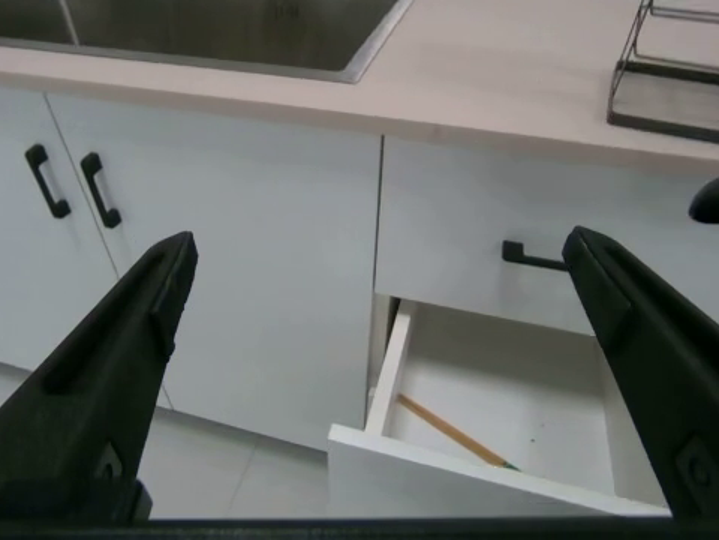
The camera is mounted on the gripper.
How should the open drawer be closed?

Push gently on the middle of its front panel so that it slides in straight.

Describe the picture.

Between two black gripper fingers, white kitchen cabinets with black handles sit under a pale countertop with a sink and a wire rack, and a lower drawer is open with a thin brown stick inside.

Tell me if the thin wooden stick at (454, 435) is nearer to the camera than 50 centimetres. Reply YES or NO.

NO.

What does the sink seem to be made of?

The sink looks like it is made of metal, probably stainless steel.

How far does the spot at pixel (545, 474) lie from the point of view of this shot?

63.3 centimetres.

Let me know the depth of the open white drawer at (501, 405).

70.5 centimetres.

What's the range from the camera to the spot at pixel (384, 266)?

58.2 centimetres.

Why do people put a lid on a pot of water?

A lid traps heat and steam, so the water boils faster.

